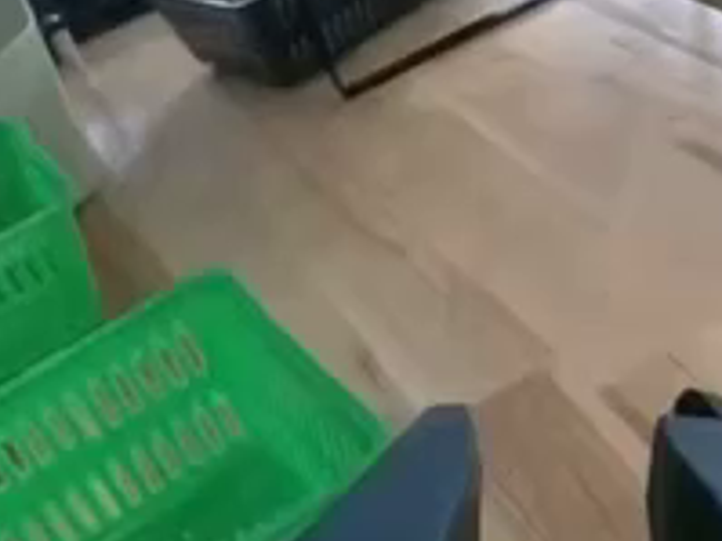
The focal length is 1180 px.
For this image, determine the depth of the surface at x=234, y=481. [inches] Somewhere near 14.1 in.
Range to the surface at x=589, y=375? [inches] Approximately 13.6 in.
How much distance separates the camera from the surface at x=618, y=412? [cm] That's 33.0 cm.
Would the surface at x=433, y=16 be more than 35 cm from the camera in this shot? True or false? true
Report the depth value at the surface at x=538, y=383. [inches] It's 13.8 in away.
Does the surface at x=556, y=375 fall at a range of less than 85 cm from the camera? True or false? true
